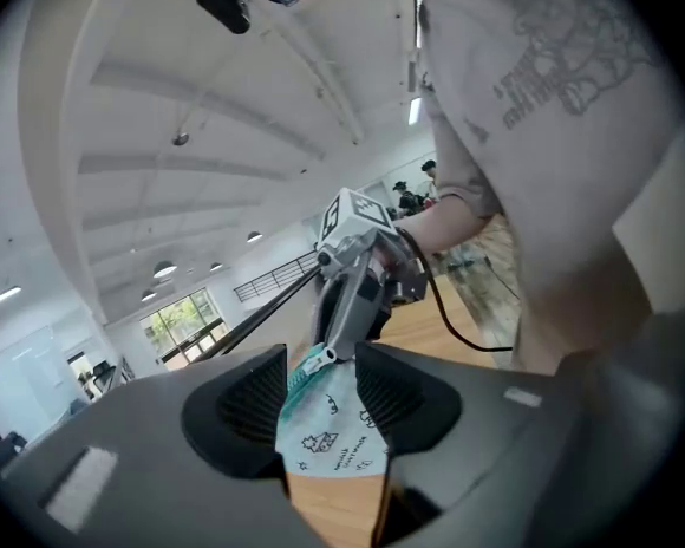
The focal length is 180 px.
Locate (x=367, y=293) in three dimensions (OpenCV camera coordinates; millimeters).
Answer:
(23, 18, 160)

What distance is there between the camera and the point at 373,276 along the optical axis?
168 mm

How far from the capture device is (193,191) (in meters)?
3.19

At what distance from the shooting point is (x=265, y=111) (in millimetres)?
2211

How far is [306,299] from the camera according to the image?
1157 millimetres

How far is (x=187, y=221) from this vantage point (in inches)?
156.53

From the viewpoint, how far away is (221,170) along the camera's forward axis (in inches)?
121.52

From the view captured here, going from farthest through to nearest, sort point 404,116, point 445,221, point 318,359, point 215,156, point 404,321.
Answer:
point 404,116 → point 215,156 → point 404,321 → point 445,221 → point 318,359

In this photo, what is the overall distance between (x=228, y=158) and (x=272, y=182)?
2.14 meters

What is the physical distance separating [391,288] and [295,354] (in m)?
0.82

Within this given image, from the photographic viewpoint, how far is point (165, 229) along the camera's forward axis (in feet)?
11.62

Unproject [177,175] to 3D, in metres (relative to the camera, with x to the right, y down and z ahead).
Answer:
(-3.269, -1.946, 2.357)

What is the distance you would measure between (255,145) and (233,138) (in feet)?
2.16

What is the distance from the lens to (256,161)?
3714 millimetres

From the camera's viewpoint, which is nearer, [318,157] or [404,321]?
[404,321]

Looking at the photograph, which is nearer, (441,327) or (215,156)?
(441,327)

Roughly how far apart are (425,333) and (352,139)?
217.33 inches

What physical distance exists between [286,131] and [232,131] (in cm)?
124.9

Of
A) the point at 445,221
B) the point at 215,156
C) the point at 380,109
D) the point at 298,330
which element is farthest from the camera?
the point at 380,109

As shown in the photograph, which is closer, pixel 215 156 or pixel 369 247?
pixel 369 247

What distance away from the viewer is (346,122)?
128.88 inches

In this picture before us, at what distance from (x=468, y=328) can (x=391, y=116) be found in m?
5.89

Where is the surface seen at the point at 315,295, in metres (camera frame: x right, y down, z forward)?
(-0.190, 0.159, 1.267)
